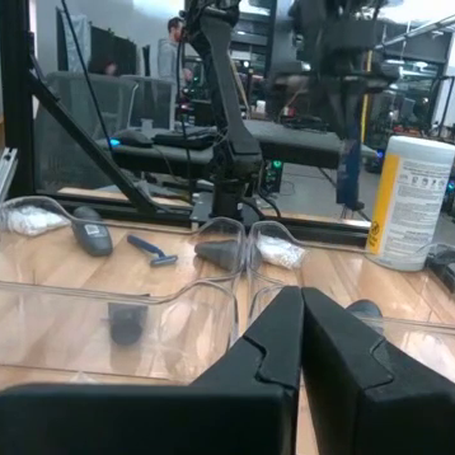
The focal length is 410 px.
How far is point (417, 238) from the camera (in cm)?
67.7
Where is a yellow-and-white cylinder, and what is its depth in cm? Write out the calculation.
Position in the image: (418, 160)
Edges: (392, 267), (424, 139)
Size in the image = sqrt((424 - 392)^2 + (267 - 139)^2) = 132 px
Physical size: about 21.3 cm
Distance from the camera = focal length * physical size / size in the image = 410 * 21.3 / 132 = 66.2 cm
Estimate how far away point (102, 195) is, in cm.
81.7
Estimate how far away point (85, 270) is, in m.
0.542
